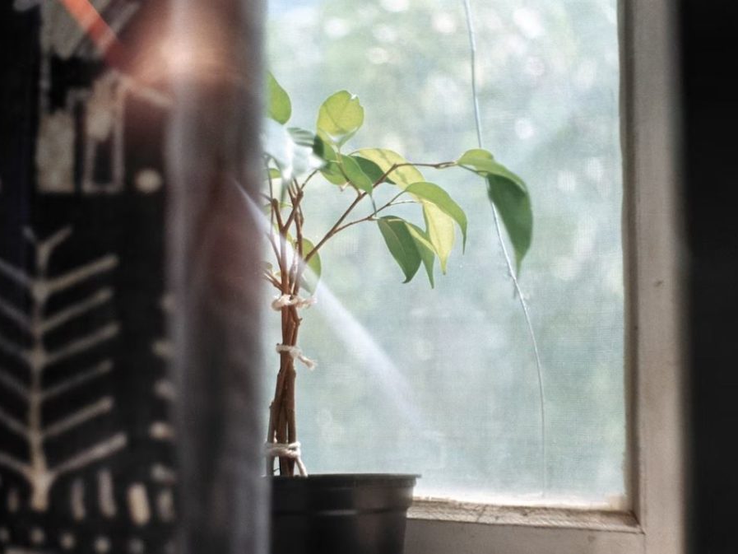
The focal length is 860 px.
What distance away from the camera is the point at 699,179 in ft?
2.13

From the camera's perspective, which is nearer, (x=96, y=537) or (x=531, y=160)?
(x=96, y=537)

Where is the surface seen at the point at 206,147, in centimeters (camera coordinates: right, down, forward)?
(-7, -6, 38)

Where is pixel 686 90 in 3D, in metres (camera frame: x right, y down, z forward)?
(0.24, -0.14, 0.66)

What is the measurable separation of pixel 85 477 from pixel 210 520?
0.06 m

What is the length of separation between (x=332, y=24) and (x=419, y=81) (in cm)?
11

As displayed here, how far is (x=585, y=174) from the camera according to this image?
30.0 inches

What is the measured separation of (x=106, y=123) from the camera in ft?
1.27

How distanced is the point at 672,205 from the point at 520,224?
149 mm

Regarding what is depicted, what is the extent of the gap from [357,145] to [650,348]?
1.07ft

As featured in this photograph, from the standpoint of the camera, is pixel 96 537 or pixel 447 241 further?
pixel 447 241

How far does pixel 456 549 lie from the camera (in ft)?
2.45

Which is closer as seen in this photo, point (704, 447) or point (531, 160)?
point (704, 447)

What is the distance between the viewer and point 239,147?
15.5 inches

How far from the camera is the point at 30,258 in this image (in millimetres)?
385

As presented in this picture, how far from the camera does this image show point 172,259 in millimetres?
378

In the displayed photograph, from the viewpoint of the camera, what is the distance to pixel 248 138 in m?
0.40

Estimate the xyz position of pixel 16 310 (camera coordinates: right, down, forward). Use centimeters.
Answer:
(-16, 2, 38)

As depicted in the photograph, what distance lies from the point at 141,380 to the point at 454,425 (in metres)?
0.45

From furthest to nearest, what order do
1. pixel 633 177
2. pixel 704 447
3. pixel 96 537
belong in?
pixel 633 177, pixel 704 447, pixel 96 537

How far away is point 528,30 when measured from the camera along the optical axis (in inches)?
30.7

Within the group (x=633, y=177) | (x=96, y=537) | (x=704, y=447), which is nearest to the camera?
(x=96, y=537)

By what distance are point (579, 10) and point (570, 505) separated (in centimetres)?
44
